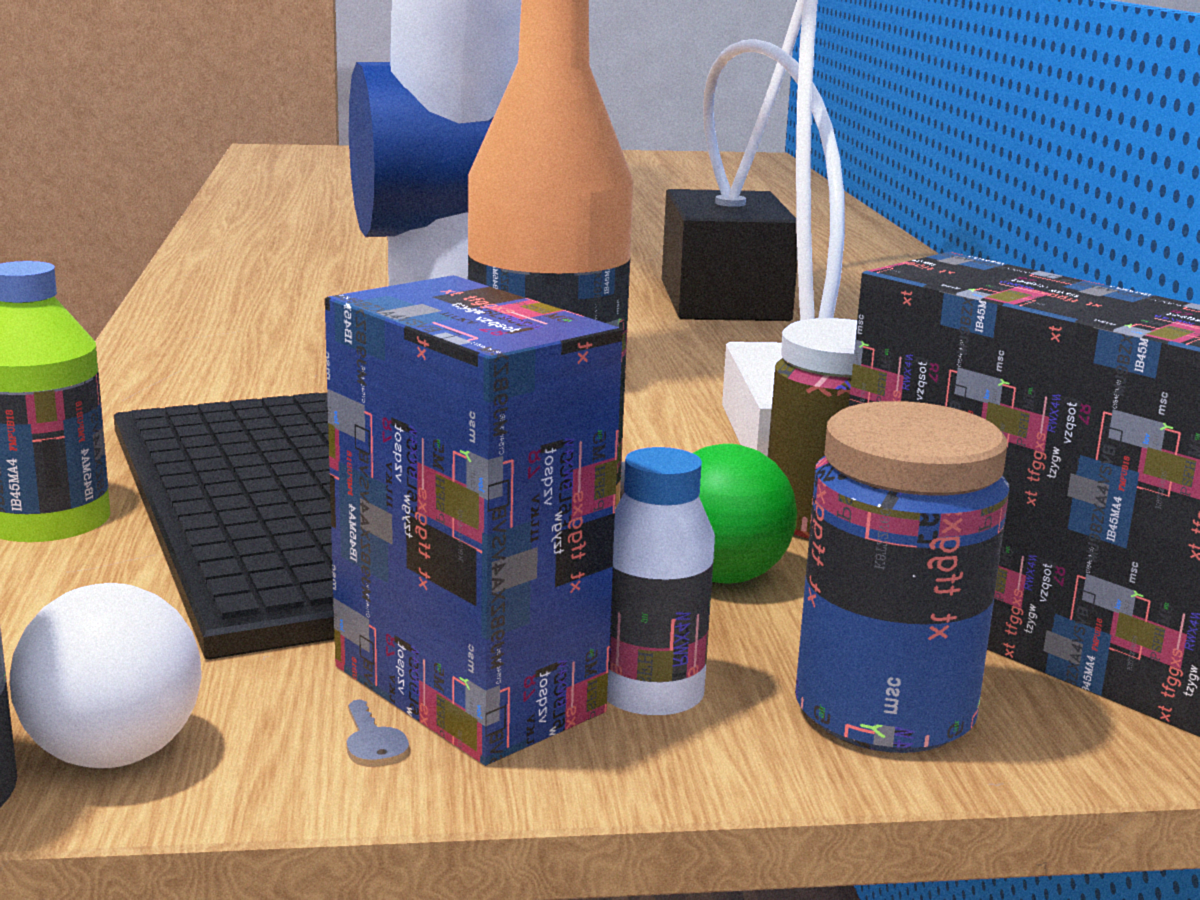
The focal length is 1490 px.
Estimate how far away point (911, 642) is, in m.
0.55
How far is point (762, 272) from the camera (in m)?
1.16
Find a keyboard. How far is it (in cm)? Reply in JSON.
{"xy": [241, 515], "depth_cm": 73.0}
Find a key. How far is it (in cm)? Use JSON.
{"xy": [374, 739], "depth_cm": 56.7}
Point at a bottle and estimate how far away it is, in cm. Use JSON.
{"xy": [660, 585], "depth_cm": 57.7}
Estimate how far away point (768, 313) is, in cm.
117.3
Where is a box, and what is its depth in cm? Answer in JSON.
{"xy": [473, 507], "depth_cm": 52.7}
